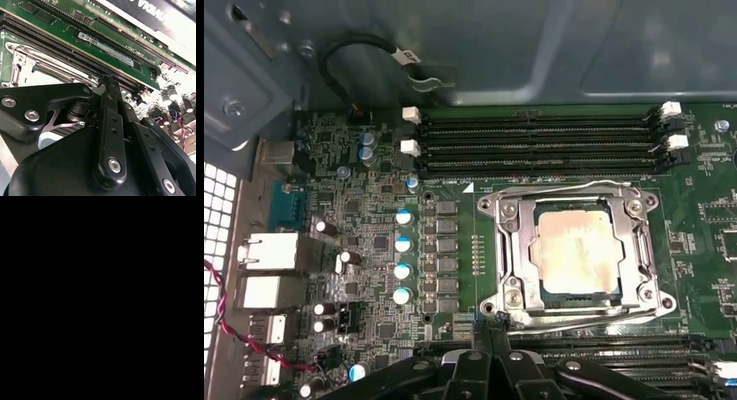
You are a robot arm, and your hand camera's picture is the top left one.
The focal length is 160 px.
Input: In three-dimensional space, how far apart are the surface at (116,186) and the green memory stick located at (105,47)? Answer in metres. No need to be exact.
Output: 0.09 m
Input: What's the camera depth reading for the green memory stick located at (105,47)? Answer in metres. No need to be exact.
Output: 0.12 m
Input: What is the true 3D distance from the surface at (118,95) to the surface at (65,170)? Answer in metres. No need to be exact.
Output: 0.08 m
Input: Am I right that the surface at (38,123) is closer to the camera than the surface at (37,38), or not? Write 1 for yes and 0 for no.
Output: 1
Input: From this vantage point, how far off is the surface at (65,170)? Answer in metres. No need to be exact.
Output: 0.06 m
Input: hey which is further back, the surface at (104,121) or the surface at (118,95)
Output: The surface at (118,95)
